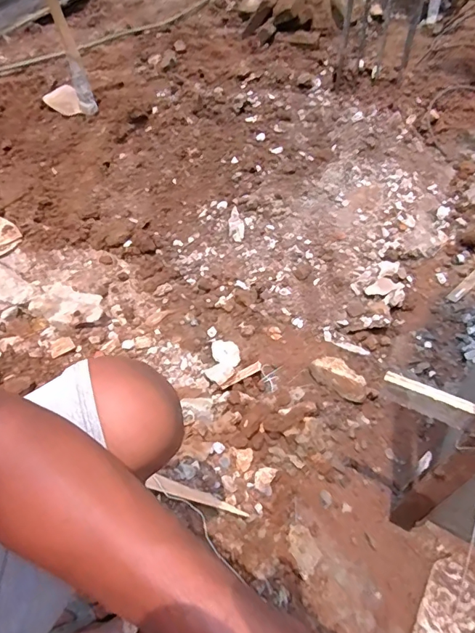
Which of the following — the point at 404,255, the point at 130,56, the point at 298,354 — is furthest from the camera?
the point at 130,56

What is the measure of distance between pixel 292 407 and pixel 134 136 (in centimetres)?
111.5

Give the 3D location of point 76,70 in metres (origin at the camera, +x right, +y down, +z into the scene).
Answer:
(-0.568, -0.868, 1.583)

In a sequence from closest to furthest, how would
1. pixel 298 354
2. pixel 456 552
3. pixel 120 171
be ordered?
pixel 456 552 < pixel 298 354 < pixel 120 171

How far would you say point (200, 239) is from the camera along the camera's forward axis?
1.256 metres

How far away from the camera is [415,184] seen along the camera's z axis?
137.6cm

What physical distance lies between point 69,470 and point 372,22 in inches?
100.75

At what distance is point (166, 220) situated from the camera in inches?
51.23

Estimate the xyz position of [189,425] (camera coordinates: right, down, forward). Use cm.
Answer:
(-8.9, 19.9, 82.4)

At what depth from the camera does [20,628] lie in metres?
0.365

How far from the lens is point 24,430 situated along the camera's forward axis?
28.5 centimetres

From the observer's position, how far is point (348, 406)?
915 mm

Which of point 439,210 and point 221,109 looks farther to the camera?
point 221,109

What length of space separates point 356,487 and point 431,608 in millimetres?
206

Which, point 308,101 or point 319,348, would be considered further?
point 308,101

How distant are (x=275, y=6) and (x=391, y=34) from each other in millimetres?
665

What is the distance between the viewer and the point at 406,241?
1.237 m

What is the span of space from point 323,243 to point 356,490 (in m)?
0.671

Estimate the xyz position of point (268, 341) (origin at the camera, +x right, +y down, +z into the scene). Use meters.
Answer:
(0.073, 0.059, 1.056)

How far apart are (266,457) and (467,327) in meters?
0.614

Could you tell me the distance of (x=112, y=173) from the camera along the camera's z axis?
1421 millimetres

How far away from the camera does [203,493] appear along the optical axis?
2.296ft

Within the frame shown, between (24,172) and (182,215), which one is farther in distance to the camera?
(24,172)
